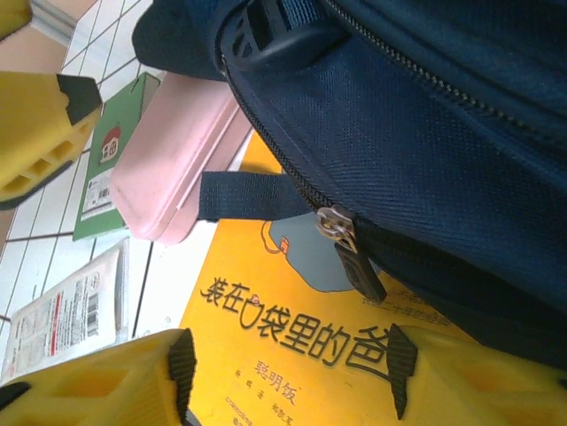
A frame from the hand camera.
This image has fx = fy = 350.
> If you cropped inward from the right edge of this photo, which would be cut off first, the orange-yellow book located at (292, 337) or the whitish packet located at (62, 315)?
the orange-yellow book
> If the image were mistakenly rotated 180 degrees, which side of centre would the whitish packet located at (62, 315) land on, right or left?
right
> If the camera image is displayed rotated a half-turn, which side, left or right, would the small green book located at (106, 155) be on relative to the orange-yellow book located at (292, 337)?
right
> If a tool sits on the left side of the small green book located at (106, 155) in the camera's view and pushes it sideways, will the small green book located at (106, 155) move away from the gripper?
no
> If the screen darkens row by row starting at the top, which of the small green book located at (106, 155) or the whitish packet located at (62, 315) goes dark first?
the small green book
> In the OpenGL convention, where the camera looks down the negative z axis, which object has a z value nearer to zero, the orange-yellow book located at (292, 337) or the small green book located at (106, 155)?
the orange-yellow book
